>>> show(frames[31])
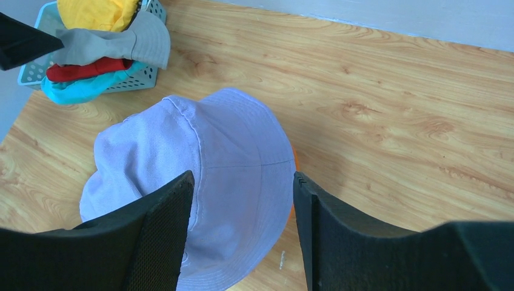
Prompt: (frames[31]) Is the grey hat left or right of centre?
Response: left

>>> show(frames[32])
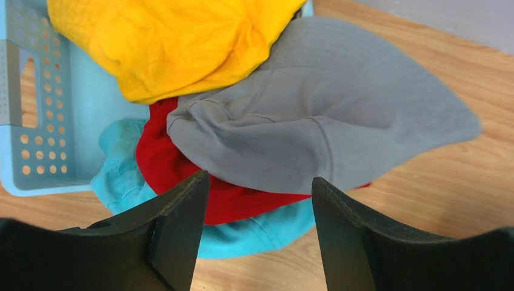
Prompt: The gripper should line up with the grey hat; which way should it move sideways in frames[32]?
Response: right

